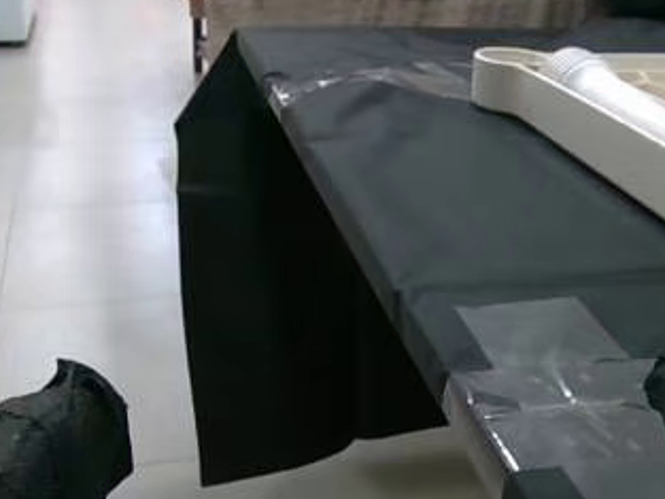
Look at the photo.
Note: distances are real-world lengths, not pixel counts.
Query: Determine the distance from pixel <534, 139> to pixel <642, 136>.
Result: 11 cm.
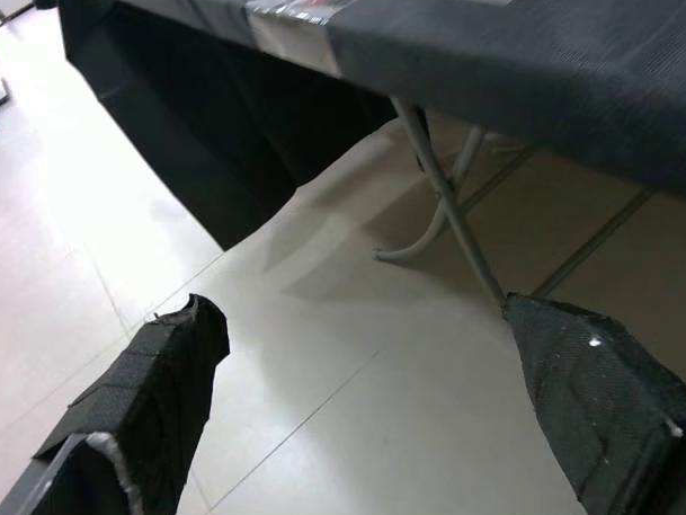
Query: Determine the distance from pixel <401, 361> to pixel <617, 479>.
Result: 78 cm.
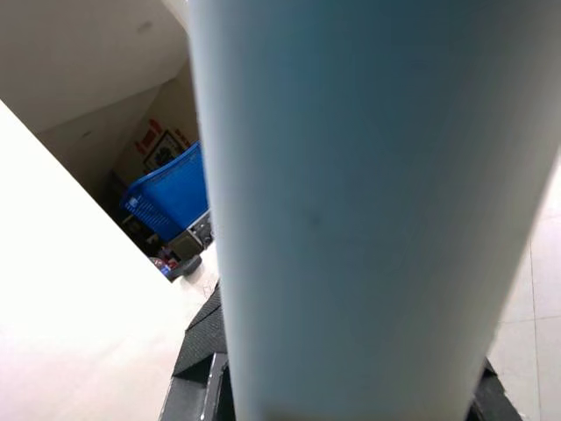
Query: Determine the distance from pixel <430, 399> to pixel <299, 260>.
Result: 4 cm.
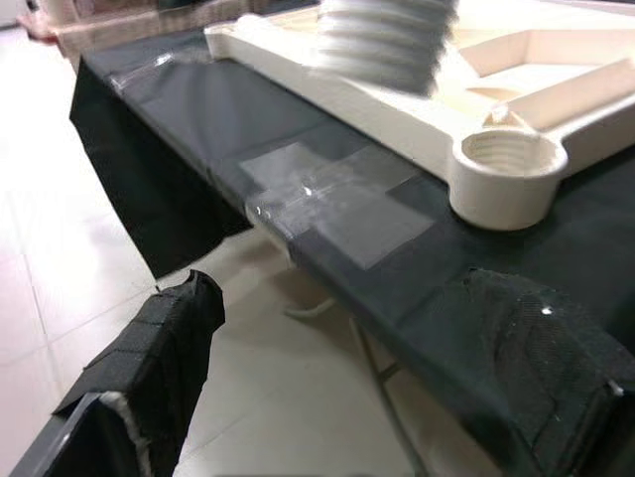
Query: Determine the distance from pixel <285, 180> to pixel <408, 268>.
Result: 12 cm.
